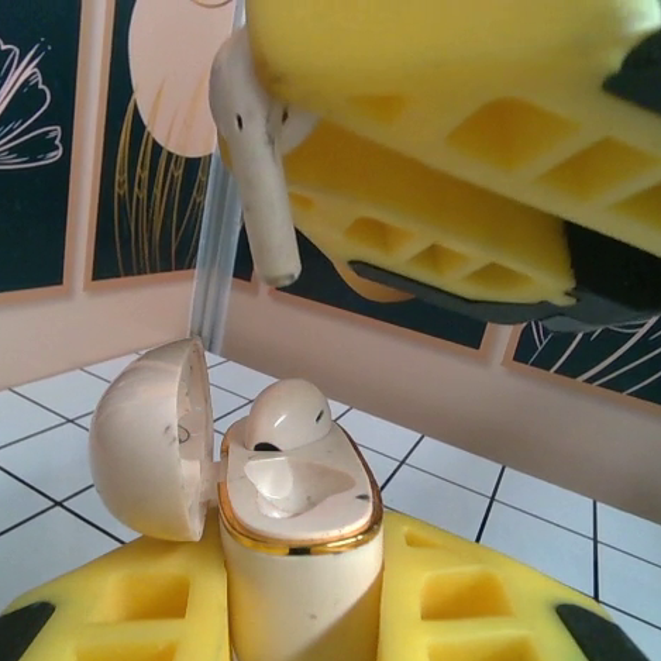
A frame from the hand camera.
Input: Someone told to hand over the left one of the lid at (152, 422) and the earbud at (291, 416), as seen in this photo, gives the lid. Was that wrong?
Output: no
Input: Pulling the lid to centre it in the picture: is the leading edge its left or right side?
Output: right
